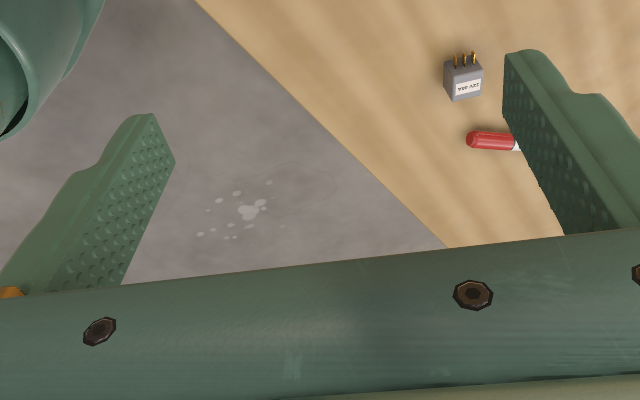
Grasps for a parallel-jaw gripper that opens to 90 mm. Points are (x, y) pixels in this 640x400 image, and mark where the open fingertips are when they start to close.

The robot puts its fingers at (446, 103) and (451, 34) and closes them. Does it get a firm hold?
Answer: Yes

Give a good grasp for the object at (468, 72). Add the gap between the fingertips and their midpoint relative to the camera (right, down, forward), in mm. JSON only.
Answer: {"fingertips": [[432, 75], [487, 61]], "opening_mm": 51, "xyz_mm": [125, -117, 428]}

